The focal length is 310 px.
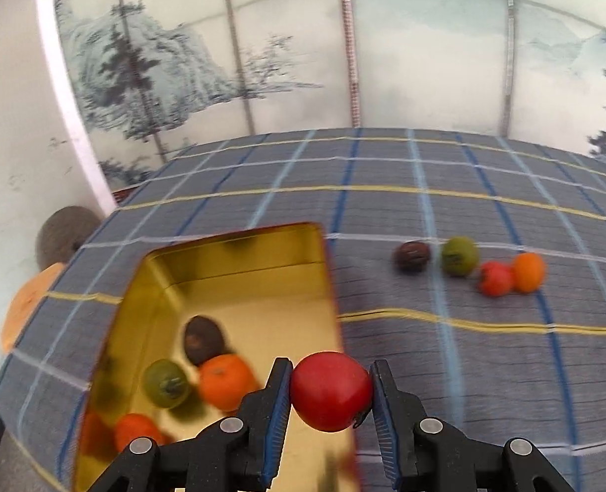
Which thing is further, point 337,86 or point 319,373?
point 337,86

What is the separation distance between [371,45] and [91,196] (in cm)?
163.3

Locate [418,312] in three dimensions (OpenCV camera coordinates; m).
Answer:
(0.092, 0.052, 0.228)

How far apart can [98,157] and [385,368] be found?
1.86m

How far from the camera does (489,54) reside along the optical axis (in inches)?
26.01

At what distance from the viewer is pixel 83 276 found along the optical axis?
357mm

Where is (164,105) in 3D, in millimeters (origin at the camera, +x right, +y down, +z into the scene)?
(-629, -649, 1181)

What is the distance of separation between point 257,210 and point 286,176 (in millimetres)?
100

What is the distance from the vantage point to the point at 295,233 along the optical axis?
0.27 m

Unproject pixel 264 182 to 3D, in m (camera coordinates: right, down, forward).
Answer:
(-0.060, -0.099, 0.462)

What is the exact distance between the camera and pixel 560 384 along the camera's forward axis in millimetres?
148

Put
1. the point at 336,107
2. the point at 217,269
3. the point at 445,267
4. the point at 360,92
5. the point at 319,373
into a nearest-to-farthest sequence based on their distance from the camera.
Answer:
the point at 319,373
the point at 445,267
the point at 217,269
the point at 360,92
the point at 336,107

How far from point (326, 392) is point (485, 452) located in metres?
0.06

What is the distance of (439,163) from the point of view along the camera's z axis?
0.45 metres

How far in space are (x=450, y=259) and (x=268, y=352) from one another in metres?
0.17

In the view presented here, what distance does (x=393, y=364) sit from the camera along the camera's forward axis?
194 millimetres

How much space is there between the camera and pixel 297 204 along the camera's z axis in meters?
0.39

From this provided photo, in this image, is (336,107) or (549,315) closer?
(549,315)

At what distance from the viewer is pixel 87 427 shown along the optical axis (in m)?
0.14

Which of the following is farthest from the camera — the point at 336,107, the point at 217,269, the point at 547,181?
the point at 336,107

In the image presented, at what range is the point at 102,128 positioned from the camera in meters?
1.27

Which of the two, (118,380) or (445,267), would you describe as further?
(445,267)

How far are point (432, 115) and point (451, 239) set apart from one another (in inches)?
30.39
